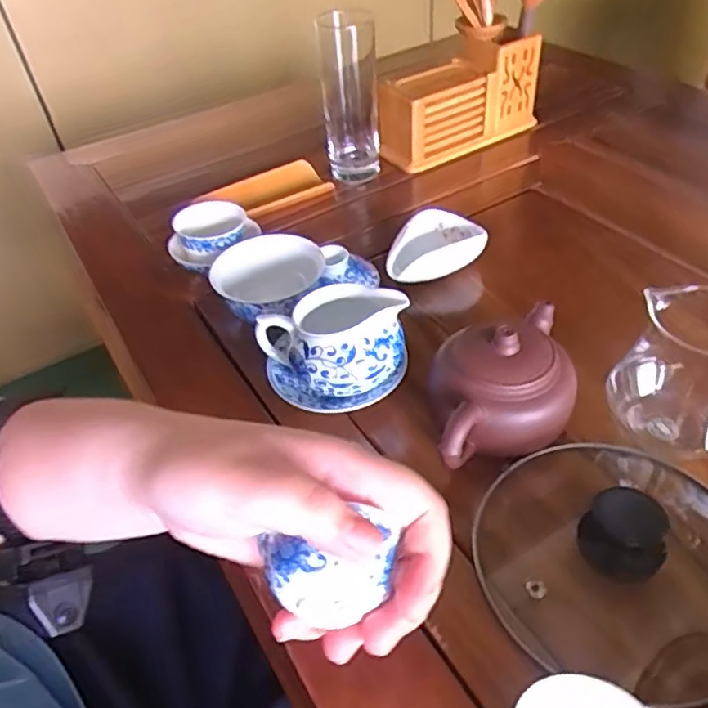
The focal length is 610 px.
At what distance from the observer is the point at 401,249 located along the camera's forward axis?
56.7 centimetres

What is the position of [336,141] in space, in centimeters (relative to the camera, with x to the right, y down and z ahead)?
(-2.1, -25.3, 72.0)

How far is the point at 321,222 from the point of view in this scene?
0.663 m

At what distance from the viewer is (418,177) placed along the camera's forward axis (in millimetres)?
700

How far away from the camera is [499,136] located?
2.454 feet

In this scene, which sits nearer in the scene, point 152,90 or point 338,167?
point 338,167

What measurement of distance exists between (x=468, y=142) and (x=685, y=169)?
0.244m

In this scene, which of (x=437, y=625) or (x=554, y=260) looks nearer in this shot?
(x=437, y=625)

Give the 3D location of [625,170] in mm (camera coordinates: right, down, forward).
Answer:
(307, -208, 687)

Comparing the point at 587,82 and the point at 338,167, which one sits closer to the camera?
the point at 338,167

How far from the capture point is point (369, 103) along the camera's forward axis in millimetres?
691

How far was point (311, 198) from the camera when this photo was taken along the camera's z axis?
0.666 meters

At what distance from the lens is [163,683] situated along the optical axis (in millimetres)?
470

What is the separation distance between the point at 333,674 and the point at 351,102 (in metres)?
0.580

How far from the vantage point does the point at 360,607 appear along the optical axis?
0.801 feet

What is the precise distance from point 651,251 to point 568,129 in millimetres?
294

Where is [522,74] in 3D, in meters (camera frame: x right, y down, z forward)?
(0.200, -0.330, 0.717)

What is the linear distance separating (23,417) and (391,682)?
238mm

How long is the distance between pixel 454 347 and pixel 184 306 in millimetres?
286

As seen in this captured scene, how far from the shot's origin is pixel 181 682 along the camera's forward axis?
1.549 feet

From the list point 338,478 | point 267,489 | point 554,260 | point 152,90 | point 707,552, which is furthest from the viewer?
point 152,90

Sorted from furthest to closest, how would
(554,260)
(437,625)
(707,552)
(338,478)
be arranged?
1. (554,260)
2. (707,552)
3. (437,625)
4. (338,478)

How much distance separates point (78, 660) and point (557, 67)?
92.5cm
